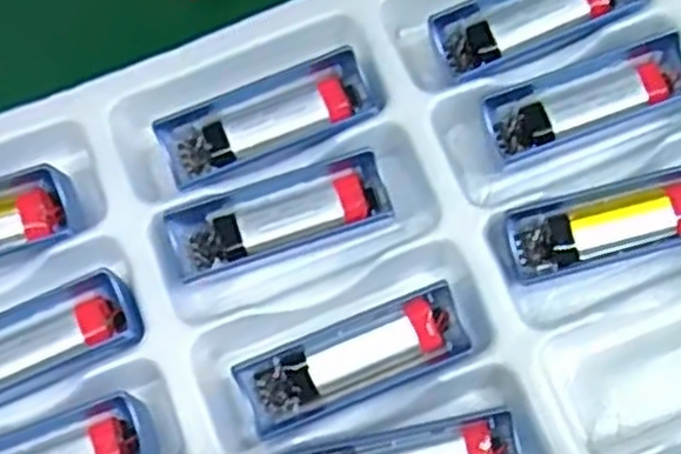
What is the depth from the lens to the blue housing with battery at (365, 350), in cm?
29.9
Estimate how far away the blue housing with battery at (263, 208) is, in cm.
31.5
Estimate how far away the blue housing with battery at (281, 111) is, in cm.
32.1
